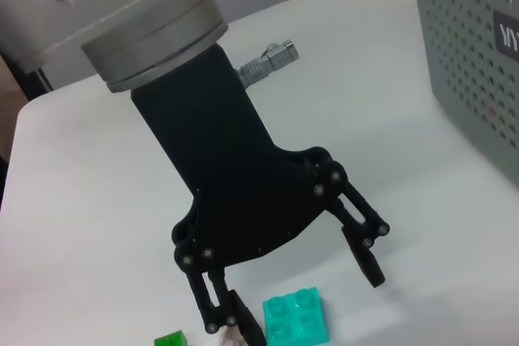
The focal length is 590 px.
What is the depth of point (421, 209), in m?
0.37
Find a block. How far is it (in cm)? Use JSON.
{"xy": [292, 316], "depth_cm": 32.0}
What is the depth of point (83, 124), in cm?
59.0
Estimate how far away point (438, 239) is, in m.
0.35
